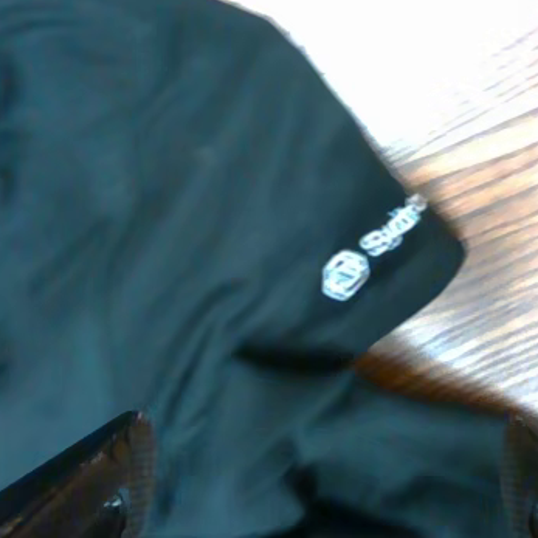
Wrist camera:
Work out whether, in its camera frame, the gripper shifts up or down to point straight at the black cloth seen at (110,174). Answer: That's a move up.
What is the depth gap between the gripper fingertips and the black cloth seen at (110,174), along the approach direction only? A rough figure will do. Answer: I'd say 0.14 m.
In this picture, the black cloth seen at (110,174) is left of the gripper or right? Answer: The black cloth seen at (110,174)? left.
